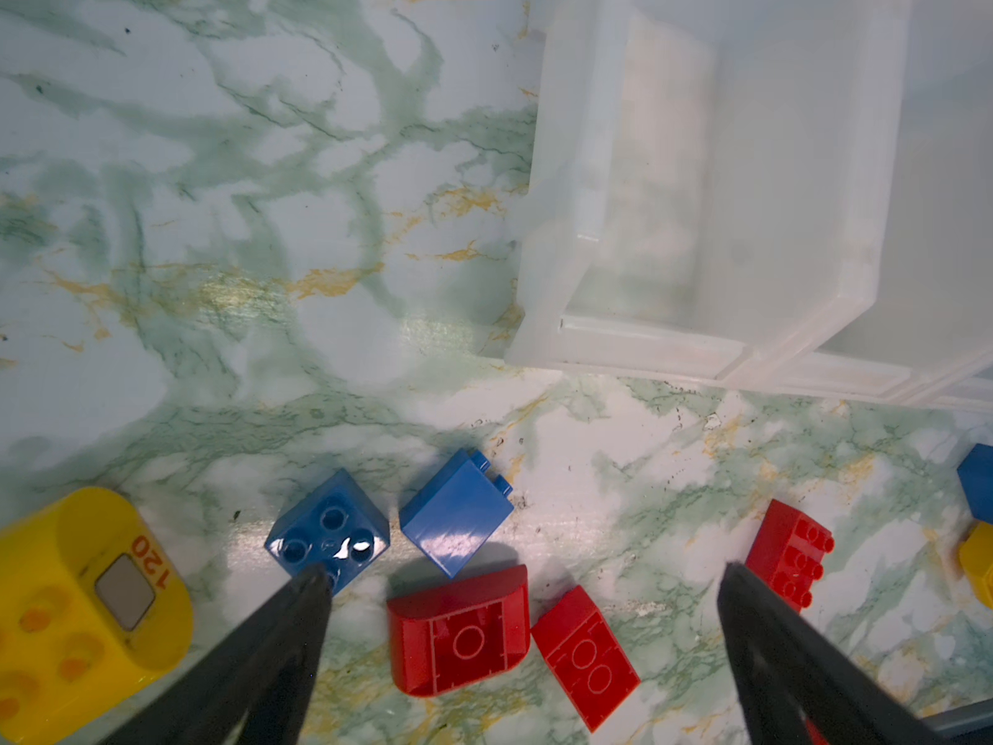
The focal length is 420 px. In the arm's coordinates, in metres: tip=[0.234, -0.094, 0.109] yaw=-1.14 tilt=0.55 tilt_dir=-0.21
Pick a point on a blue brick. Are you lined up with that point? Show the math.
Blue brick: pixel (460, 508)
Spot straight below the gripper: (441, 464)
Offset right in the image ≈ 0.006 m
Offset up in the image ≈ -0.016 m
Image right, in the arm's axes = (cos(yaw), sin(yaw)) = (cos(-1.14), sin(-1.14)) = (0.418, -0.909)
Image up, in the arm's axes = (-sin(yaw), cos(yaw)) = (0.909, 0.418)
Move = offset right · image right + offset up · image up = 0.006 · (0.418, -0.909) + (-0.016) · (0.909, 0.418) = (-0.012, -0.012) m
Goal = tip + move = (0.234, -0.094) + (-0.012, -0.012) = (0.222, -0.106) m
Distance to move = √((-0.012)² + (-0.012)²) = 0.017 m
Lined up (within 0.02 m)? 0.017 < 0.02, so yes
